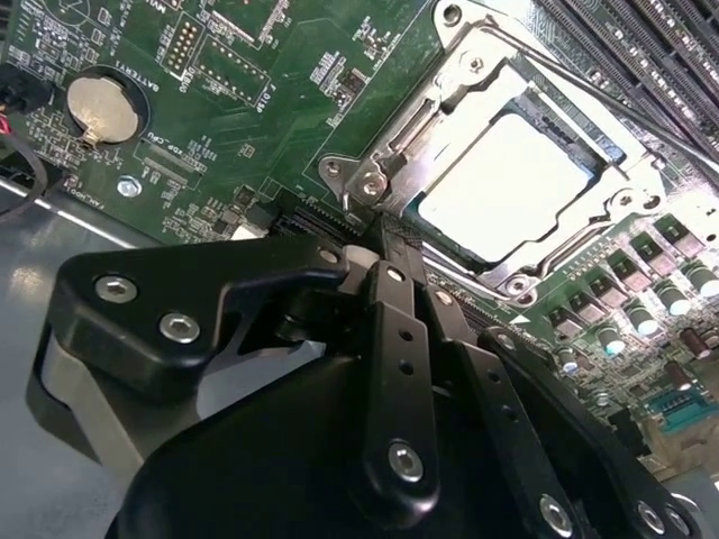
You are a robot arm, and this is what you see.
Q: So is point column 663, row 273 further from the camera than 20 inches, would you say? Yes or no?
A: no
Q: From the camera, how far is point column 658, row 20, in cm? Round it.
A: 12 centimetres or so.
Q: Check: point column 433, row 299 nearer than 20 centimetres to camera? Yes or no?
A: yes
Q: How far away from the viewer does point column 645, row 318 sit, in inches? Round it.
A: It's roughly 7 inches from the lens.
